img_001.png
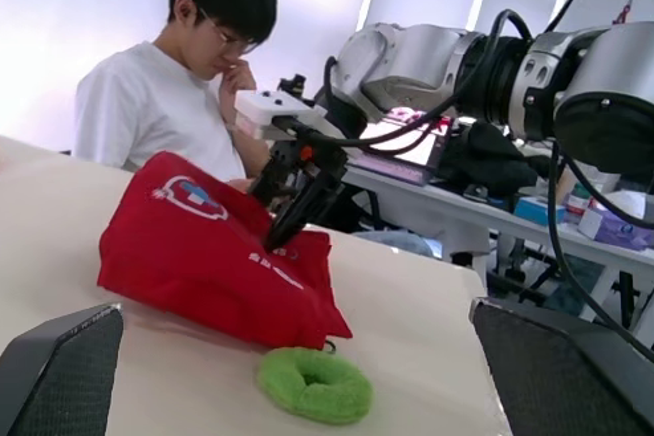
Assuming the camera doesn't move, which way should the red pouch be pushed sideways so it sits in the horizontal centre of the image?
right

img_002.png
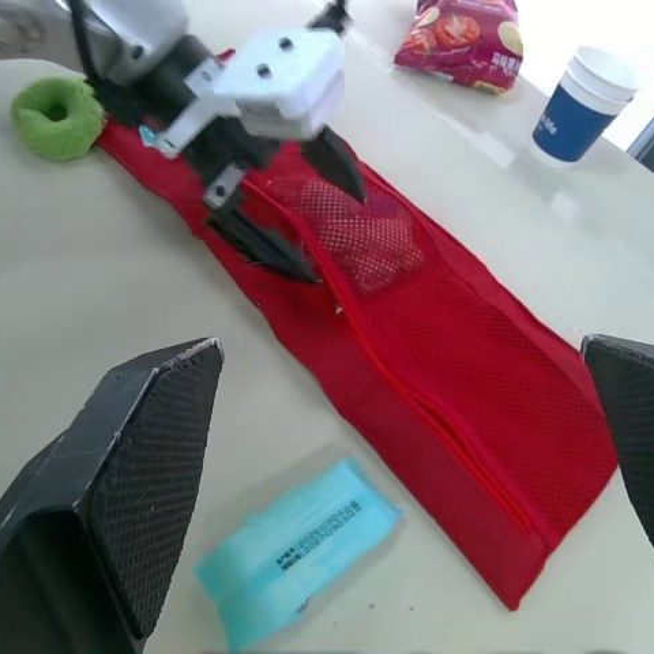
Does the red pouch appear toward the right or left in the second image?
right

